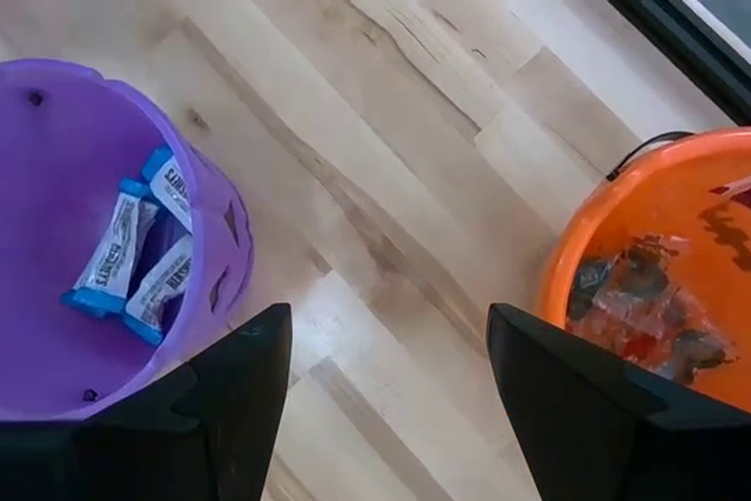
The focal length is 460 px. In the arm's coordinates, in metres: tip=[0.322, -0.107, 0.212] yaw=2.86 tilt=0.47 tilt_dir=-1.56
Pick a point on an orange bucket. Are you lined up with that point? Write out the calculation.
Orange bucket: pixel (712, 192)
Going straight down, the gripper lands at: (418, 303)
Offset right in the image ~ 0.151 m
Offset up in the image ~ 0.058 m
Image right, in the arm's axes = (cos(yaw), sin(yaw)) = (cos(2.86), sin(2.86)) = (-0.961, 0.278)
Image up, in the arm's axes = (-sin(yaw), cos(yaw)) = (-0.278, -0.961)
Move = offset right * image right + offset up * image up = 0.151 * (-0.961, 0.278) + 0.058 * (-0.278, -0.961) = (-0.161, -0.014) m
Target = tip + move = (0.322, -0.107) + (-0.161, -0.014) = (0.161, -0.121) m
Distance to move = sqrt((-0.161)**2 + (-0.014)**2) = 0.162 m
Lined up (within 0.02 m)? 0.162 >= 0.02, so no
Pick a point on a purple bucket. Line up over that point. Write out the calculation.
Purple bucket: pixel (33, 131)
Going straight down, the gripper lands at: (418, 303)
Offset right in the image ~ -0.218 m
Offset up in the image ~ 0.100 m
Image right, in the arm's axes = (cos(yaw), sin(yaw)) = (cos(2.86), sin(2.86)) = (-0.961, 0.278)
Image up, in the arm's axes = (-sin(yaw), cos(yaw)) = (-0.278, -0.961)
Move = offset right * image right + offset up * image up = -0.218 * (-0.961, 0.278) + 0.100 * (-0.278, -0.961) = (0.182, -0.157) m
Target = tip + move = (0.322, -0.107) + (0.182, -0.157) = (0.504, -0.264) m
Distance to move = sqrt(0.182**2 + (-0.157)**2) = 0.240 m
Lined up already (within 0.02 m)? 0.240 >= 0.02, so no
